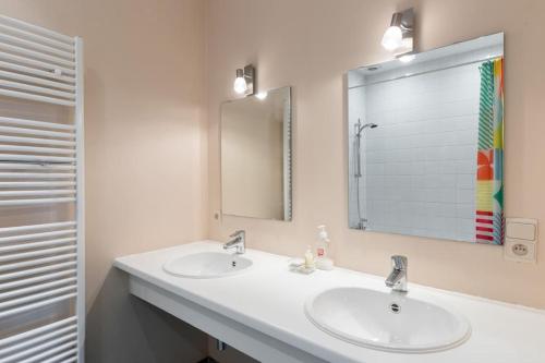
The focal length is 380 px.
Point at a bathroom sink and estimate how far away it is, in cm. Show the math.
Location: (386, 321)
Opposite edges: (305, 307), (469, 334)
Apparent size = sqrt((469 - 305)**2 + (334 - 307)**2) = 166 px
Real size ~ 58.6 cm
Distance from the camera = focal length * real size / apparent size = 380 * 58.6 / 166 = 134.1 cm
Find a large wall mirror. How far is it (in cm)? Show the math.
Location: (430, 143)
Opposite edges: (416, 234), (445, 47)
Apparent size = sqrt((445 - 416)**2 + (234 - 47)**2) = 189 px
Real size ~ 72.9 cm
Distance from the camera = focal length * real size / apparent size = 380 * 72.9 / 189 = 146.6 cm
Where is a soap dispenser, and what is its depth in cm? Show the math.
Location: (323, 250)
Opposite edges: (322, 225), (324, 269)
Apparent size = sqrt((324 - 322)**2 + (269 - 225)**2) = 44 px
Real size ~ 20.0 cm
Distance from the camera = focal length * real size / apparent size = 380 * 20.0 / 44 = 172.7 cm
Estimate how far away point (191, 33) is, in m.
2.21
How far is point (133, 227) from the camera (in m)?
1.95
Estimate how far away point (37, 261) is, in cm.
154.8
